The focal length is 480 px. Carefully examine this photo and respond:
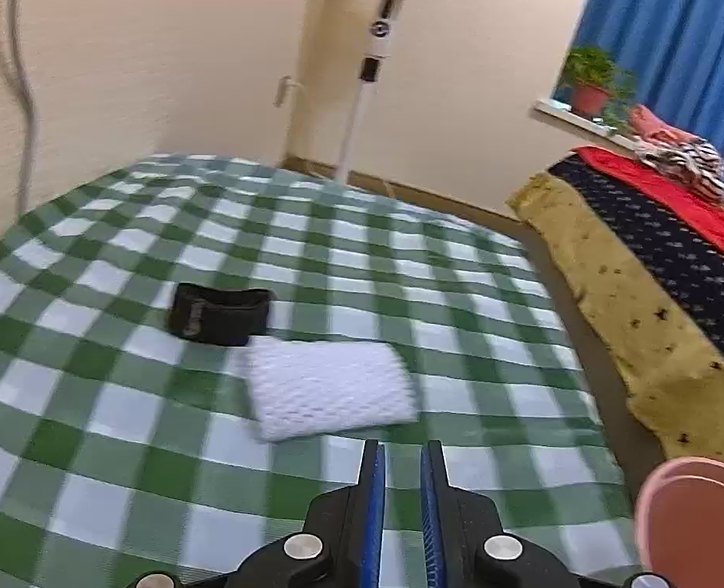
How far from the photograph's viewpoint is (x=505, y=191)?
1591 millimetres

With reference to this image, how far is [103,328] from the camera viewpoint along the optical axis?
10.19 inches

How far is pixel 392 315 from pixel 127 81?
380 millimetres

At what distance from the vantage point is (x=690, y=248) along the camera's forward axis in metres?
0.541

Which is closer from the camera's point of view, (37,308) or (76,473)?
(76,473)

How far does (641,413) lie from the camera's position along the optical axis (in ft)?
1.680

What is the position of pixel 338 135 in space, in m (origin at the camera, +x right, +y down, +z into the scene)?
(-0.083, -0.521, 1.517)

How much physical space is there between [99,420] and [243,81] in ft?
2.666

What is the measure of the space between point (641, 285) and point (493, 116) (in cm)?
100.7

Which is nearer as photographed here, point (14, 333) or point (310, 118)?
point (14, 333)

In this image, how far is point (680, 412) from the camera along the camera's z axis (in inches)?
18.27

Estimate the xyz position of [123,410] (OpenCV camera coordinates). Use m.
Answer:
(-0.121, 0.056, 0.216)

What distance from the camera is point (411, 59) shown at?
1.369m

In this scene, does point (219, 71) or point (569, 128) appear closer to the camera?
point (219, 71)

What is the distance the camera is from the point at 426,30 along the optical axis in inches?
51.99

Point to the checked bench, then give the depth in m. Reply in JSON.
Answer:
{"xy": [93, 528], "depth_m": 0.160}

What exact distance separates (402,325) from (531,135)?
1383 mm

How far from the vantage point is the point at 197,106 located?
66.8cm
